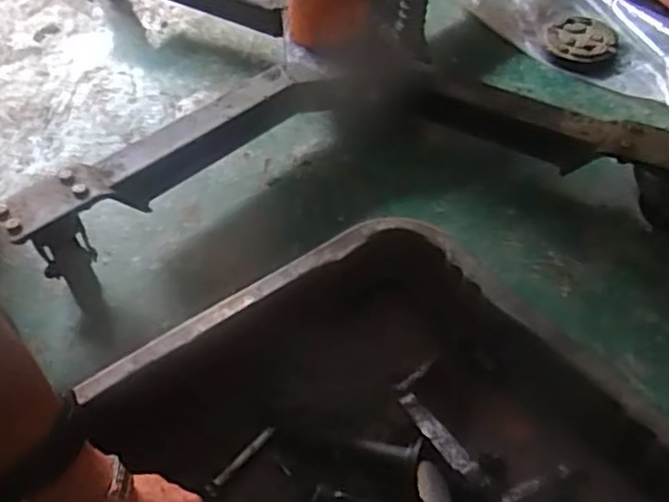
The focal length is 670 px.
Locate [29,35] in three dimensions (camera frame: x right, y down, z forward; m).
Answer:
(-0.497, -0.351, 1.084)

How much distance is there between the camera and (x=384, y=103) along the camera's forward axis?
849 mm

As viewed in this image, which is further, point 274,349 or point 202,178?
point 202,178

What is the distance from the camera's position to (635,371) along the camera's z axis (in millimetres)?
666

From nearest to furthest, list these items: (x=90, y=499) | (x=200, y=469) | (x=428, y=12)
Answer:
(x=90, y=499)
(x=200, y=469)
(x=428, y=12)

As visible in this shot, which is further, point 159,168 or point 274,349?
point 159,168

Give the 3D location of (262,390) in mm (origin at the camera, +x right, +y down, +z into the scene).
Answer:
(-68, 131, 638)

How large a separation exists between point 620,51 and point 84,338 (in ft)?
2.774

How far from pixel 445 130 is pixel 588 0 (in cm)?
42.7

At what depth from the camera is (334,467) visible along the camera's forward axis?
0.610 meters

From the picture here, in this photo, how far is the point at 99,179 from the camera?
2.393 feet

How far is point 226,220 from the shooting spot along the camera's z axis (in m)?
0.825

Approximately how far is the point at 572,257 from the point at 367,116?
310mm

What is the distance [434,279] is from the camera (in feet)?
2.129

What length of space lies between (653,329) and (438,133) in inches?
13.48

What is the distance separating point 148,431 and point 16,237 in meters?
0.243

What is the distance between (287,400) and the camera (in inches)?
25.06

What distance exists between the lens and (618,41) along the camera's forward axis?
99.6cm

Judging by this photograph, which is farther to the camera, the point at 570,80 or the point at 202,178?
the point at 570,80

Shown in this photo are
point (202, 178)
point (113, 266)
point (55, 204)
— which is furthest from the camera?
point (202, 178)

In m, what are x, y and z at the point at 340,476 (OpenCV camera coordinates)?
(0.006, 0.200, 0.607)

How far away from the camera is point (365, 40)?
90.1 centimetres

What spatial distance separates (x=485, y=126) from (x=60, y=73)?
0.657 m
